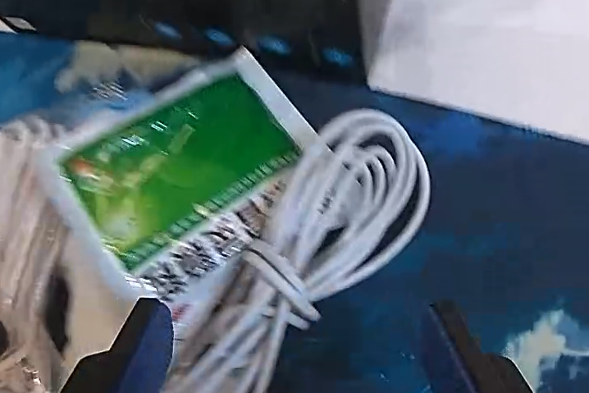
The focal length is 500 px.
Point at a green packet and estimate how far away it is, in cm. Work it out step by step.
Location: (168, 190)
Edge pixels: (95, 251), (301, 116)
Size in pixels = √((301 - 95)² + (251 - 116)²) = 246 px
Real size ≈ 6.9 cm
Depth = focal length × real size / size in pixels = 500 × 6.9 / 246 = 14.0 cm
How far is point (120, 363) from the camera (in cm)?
8.5
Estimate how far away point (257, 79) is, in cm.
15.0
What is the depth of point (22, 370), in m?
0.124
